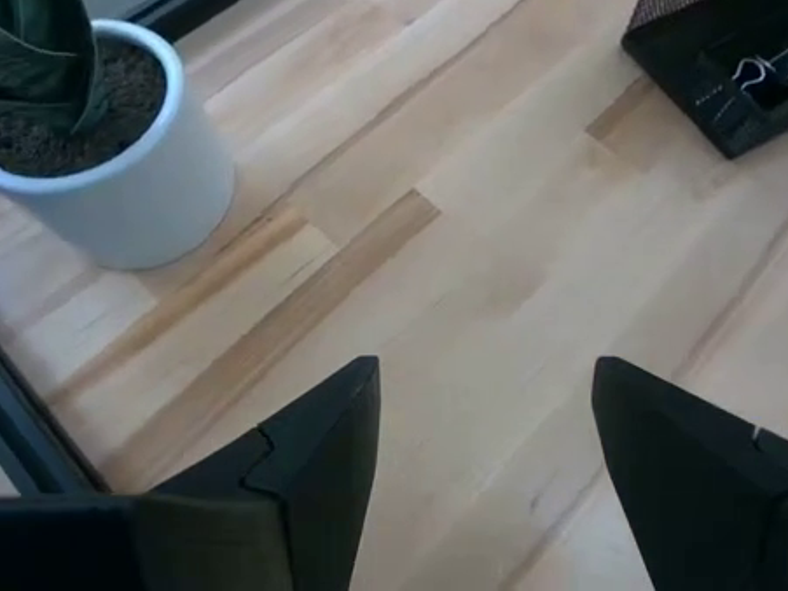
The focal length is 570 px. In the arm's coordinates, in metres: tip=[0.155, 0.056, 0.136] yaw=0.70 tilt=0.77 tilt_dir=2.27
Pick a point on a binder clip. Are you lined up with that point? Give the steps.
Binder clip: at (783, 69)
Where the gripper would land, going straight down: (465, 465)
Gap right in the image: about 0.176 m
Gap up in the image: about 0.200 m
Image right, in the arm's axes = (cos(yaw), sin(yaw)) = (cos(0.70), sin(0.70)) = (0.765, 0.644)
Image up, in the arm's axes = (-sin(yaw), cos(yaw)) = (-0.644, 0.765)
Move = gap right * image right + gap up * image up = 0.176 * (0.765, 0.644) + 0.200 * (-0.644, 0.765) = (0.006, 0.266) m
Goal = tip + move = (0.155, 0.056) + (0.006, 0.266) = (0.161, 0.322) m
Distance to move = sqrt(0.006^2 + 0.266^2) = 0.266 m
Lined up (within 0.02 m)? 0.266 >= 0.02, so no
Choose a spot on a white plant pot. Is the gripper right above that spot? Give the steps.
White plant pot: at (103, 154)
Where the gripper would land, going straight down: (465, 465)
Gap right in the image: about -0.148 m
Gap up in the image: about 0.114 m
Image right, in the arm's axes = (cos(yaw), sin(yaw)) = (cos(0.70), sin(0.70)) = (0.765, 0.644)
Image up, in the arm's axes = (-sin(yaw), cos(yaw)) = (-0.644, 0.765)
Move = gap right * image right + gap up * image up = -0.148 * (0.765, 0.644) + 0.114 * (-0.644, 0.765) = (-0.187, -0.008) m
Goal = tip + move = (0.155, 0.056) + (-0.187, -0.008) = (-0.032, 0.048) m
Distance to move = sqrt((-0.187)^2 + (-0.008)^2) = 0.187 m
Lined up (within 0.02 m)? 0.187 >= 0.02, so no
